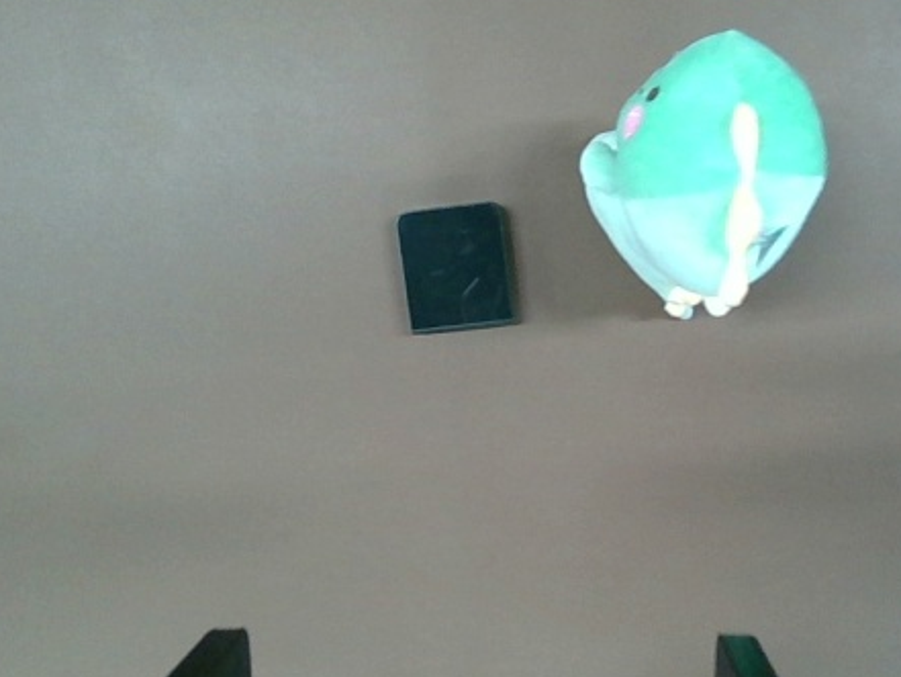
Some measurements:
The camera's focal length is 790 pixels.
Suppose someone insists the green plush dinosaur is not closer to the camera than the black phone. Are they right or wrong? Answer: Wrong
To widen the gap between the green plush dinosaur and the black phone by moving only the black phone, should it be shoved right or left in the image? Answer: Left
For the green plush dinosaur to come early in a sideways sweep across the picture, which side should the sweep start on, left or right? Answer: Right
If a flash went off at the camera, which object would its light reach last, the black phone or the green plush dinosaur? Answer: The black phone
